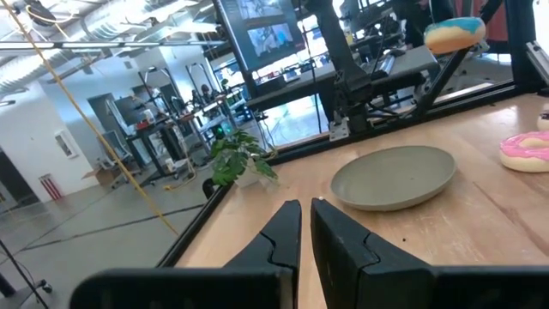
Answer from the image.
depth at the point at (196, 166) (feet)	13.2
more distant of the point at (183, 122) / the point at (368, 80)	point at (183, 122)
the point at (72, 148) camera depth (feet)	15.5
